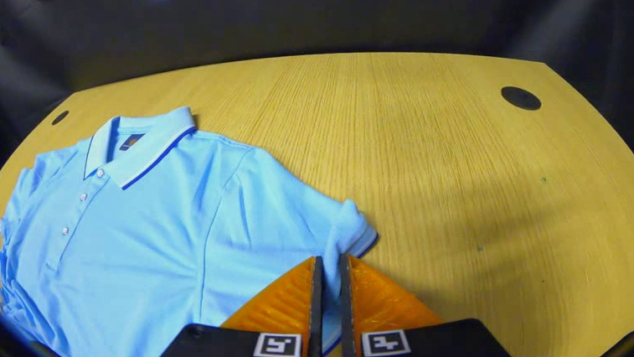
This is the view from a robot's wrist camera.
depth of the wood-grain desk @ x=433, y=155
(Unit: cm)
Roughly 22.1 centimeters from the viewpoint.
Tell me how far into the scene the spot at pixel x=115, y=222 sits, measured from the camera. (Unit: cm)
The depth is 19.3 centimeters.
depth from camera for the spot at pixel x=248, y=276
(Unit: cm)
15.9 centimeters.
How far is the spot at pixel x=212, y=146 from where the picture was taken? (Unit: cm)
25.6 centimeters.
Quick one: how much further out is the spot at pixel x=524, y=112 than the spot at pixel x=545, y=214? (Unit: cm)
By about 8.7 centimeters.
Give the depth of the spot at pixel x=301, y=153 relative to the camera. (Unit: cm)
The depth is 24.0 centimeters.
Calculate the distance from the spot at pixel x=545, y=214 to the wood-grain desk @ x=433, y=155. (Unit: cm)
Close to 12.2 centimeters.
